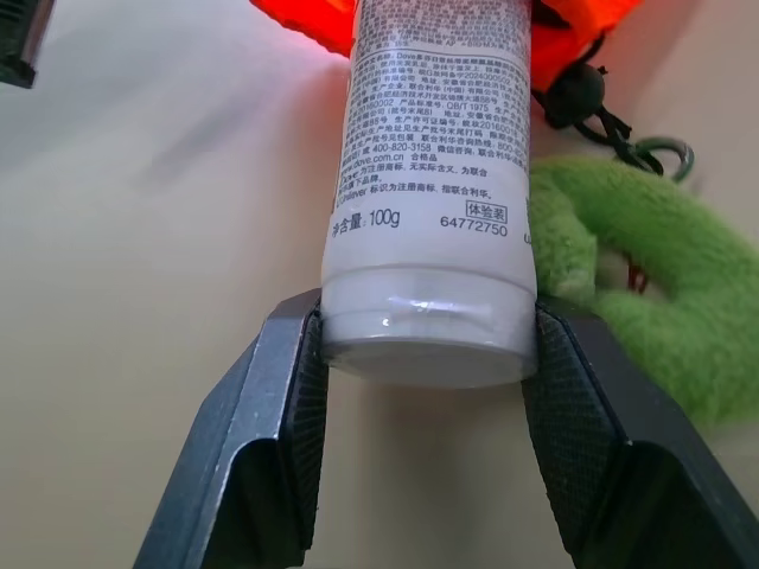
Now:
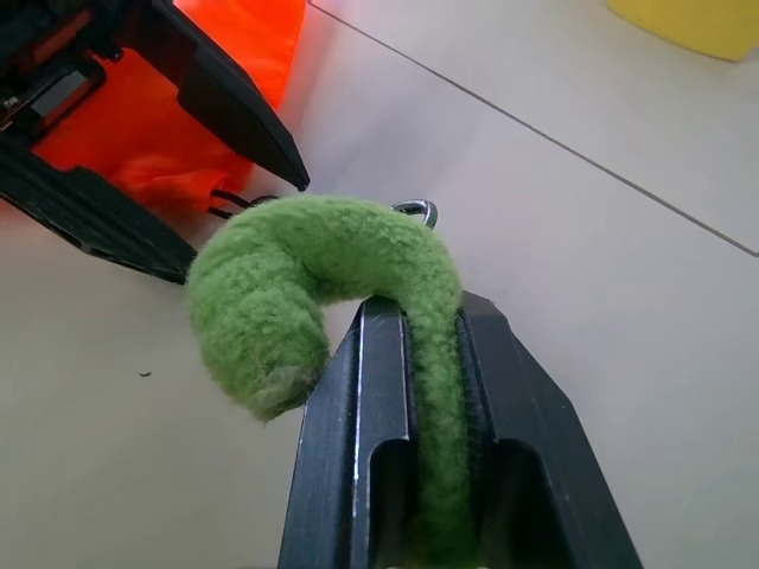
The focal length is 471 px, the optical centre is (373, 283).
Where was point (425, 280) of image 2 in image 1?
moved
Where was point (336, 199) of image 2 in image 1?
moved
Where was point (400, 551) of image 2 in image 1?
on the gripper
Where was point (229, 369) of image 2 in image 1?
moved
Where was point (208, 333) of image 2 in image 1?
moved
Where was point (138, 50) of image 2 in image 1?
out of view
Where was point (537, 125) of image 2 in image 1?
out of view
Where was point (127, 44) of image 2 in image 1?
out of view
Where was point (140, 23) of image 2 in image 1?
out of view
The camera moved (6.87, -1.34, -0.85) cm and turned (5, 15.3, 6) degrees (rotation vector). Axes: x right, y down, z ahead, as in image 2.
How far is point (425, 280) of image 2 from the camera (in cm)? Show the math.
In image 1: it moved, so can't triangulate
Depth by eye ~ 8.0 cm
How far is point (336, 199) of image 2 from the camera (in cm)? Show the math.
In image 1: it moved, so can't triangulate
Depth by eye ~ 8.8 cm
